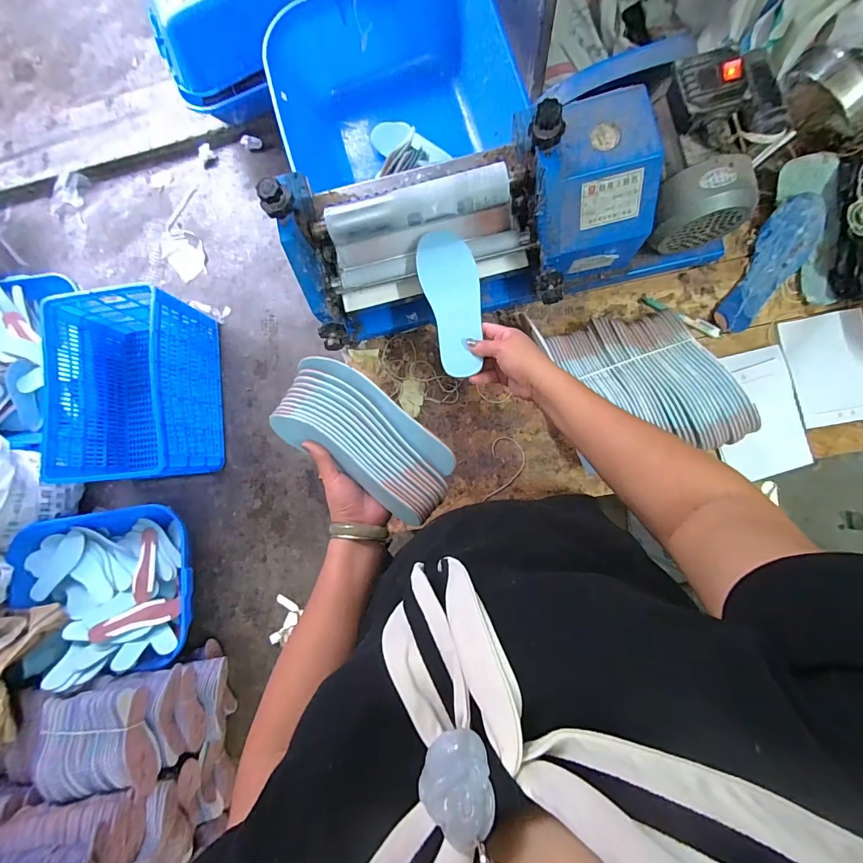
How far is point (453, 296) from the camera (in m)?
0.571
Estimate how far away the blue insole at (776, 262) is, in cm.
67.0
